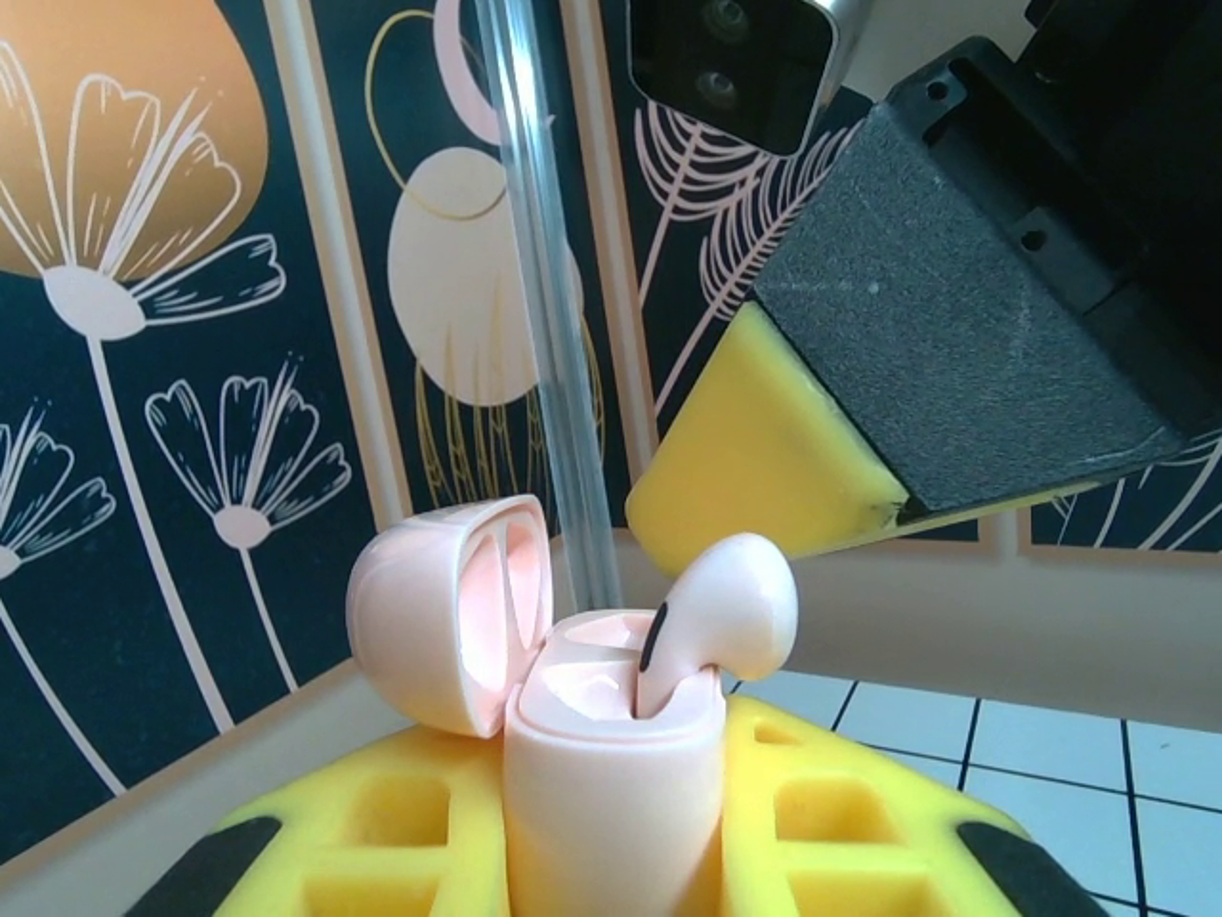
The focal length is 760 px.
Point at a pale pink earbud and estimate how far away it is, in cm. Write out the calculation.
Position in the image: (728, 616)
Endpoints: (644, 643), (795, 590)
Span in pixels = √((795 − 644)² + (643 − 590)²) = 160 px
True span ≈ 1.7 cm
Depth = focal length × true span / span in pixels = 760 × 1.7 / 160 = 8.1 cm
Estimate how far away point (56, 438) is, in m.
0.439
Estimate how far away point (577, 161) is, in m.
0.773
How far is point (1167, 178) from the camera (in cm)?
9.5
